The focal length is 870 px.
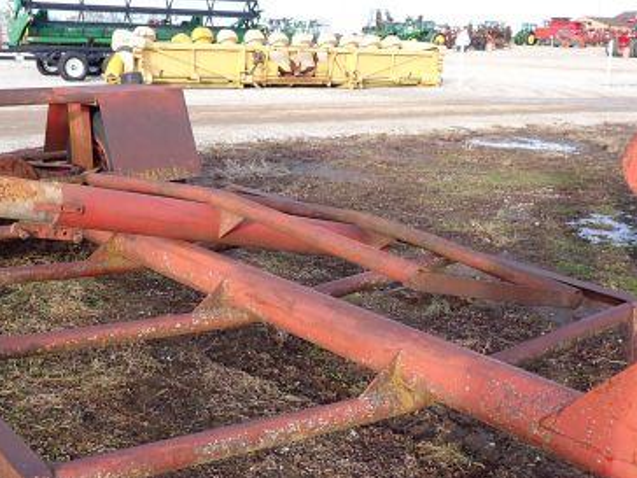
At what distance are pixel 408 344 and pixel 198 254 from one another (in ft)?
3.27

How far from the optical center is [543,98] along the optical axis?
2012cm

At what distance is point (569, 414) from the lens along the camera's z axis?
74.5 inches

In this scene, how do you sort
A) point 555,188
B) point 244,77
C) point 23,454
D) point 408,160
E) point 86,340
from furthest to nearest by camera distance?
point 244,77
point 408,160
point 555,188
point 86,340
point 23,454

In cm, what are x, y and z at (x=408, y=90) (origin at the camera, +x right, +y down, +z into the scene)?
(221, -367, 2176)

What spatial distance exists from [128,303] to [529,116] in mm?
12647

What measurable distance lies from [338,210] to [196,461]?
202 centimetres

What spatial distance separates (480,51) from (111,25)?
34513 mm

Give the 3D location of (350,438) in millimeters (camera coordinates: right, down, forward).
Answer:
(115, 719, 3163)

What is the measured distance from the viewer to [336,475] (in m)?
2.91

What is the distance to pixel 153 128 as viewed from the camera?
5159 millimetres

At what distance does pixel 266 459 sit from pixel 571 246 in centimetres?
375

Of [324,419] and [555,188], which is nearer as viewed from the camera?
[324,419]

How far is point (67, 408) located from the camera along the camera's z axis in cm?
325

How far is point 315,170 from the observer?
9097 mm

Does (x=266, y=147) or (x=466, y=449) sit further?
(x=266, y=147)

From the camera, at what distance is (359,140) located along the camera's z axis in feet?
38.0

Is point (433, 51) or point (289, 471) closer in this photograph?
point (289, 471)

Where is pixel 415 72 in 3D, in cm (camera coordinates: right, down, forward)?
(247, -427, 2263)

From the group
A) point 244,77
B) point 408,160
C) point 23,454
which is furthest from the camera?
point 244,77

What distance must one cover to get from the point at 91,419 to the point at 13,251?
2.55 metres

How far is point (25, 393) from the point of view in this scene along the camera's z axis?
3.36 metres

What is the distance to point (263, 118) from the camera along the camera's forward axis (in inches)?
548
